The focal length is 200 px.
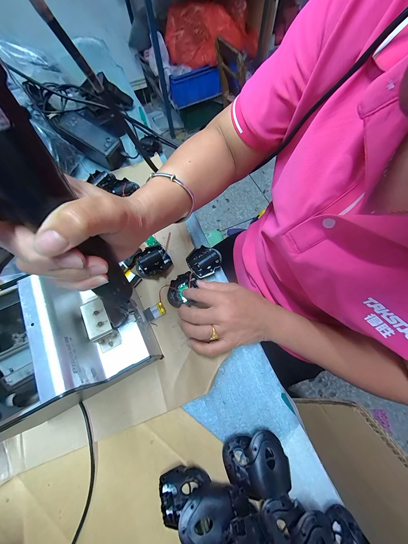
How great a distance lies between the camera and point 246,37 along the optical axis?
3.848ft

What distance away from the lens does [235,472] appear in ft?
0.809

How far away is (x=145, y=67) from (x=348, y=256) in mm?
1741

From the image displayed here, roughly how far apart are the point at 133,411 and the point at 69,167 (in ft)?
1.577

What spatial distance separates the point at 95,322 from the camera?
0.225 m

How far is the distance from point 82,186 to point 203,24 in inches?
60.62

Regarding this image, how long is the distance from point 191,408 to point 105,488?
13.3 cm

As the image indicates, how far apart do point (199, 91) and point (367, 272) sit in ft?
4.969

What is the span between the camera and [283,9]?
1.164 m

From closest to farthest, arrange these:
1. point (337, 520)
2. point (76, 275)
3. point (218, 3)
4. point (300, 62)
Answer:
1. point (76, 275)
2. point (300, 62)
3. point (337, 520)
4. point (218, 3)

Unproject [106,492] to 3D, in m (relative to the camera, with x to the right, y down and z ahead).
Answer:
(-0.120, 0.270, 0.244)

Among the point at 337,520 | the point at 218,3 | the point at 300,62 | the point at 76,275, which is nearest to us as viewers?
the point at 76,275

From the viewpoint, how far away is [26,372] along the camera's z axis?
0.639 ft

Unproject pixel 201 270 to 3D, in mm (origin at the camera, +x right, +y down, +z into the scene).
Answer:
(-4, -3, 341)

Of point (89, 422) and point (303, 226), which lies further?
point (89, 422)

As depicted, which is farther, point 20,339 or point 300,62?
point 20,339

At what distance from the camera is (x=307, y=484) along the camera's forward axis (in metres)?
0.245

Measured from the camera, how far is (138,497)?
0.791 feet

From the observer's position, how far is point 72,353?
0.193 m

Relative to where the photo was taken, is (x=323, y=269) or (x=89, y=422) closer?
(x=323, y=269)

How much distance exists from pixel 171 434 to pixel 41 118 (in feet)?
2.139

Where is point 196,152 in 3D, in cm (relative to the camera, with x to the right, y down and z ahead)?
(-1.1, -16.1, 26.9)

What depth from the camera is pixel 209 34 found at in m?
1.069
